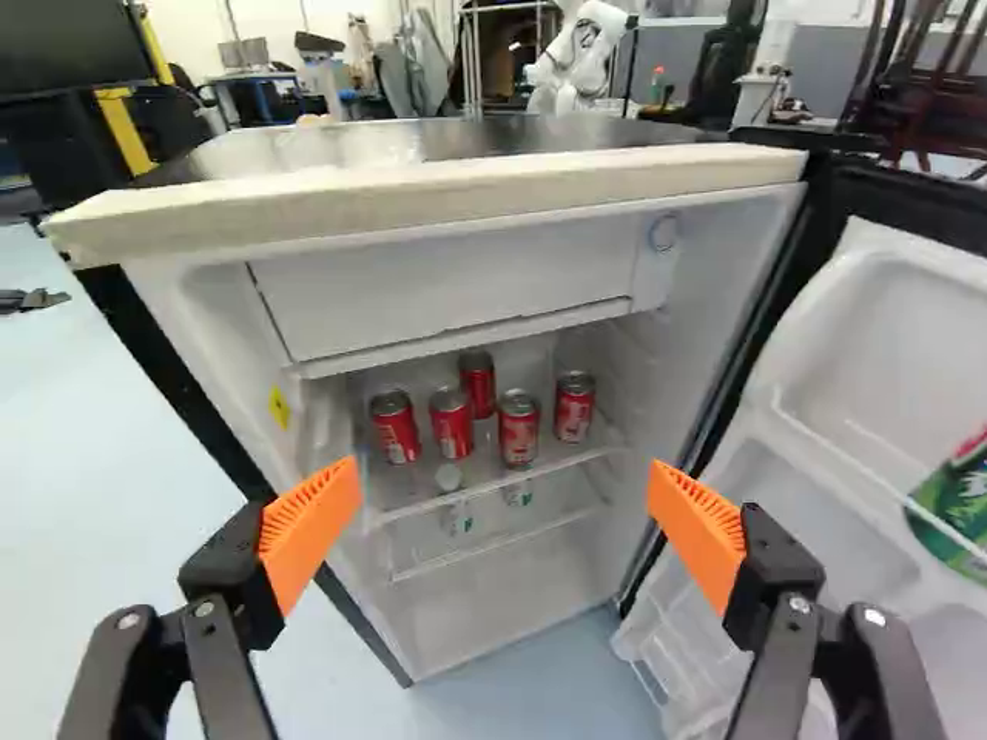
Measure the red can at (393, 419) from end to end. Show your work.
True size ≈ 10.7 cm
Opposite edges: (386, 391), (404, 463)
Size in pixels = √((404 - 386)² + (463 - 391)²) = 74 px
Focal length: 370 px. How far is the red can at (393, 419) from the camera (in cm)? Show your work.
Depth = focal length · true size / size in pixels = 370 · 10.7 / 74 = 53.5 cm
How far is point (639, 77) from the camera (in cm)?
250.4
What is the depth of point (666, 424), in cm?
47.2
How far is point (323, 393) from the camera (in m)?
0.413
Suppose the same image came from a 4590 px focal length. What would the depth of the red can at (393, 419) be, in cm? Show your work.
Depth = focal length · true size / size in pixels = 4590 · 10.7 / 74 = 663.7 cm
